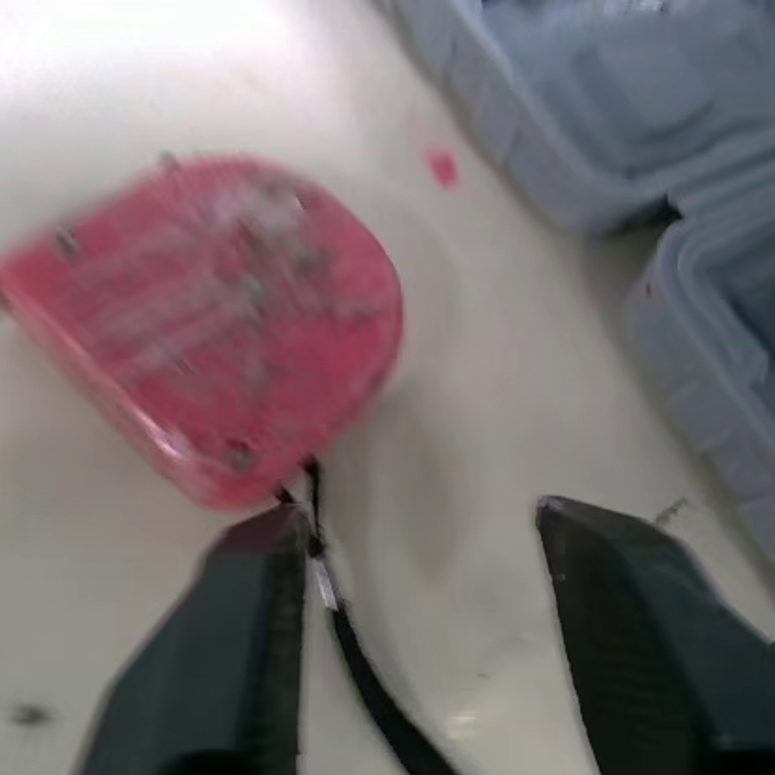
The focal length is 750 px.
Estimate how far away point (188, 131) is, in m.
0.14
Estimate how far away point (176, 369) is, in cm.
11.4
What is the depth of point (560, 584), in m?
0.09
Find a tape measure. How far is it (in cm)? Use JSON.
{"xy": [206, 322], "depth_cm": 11.8}
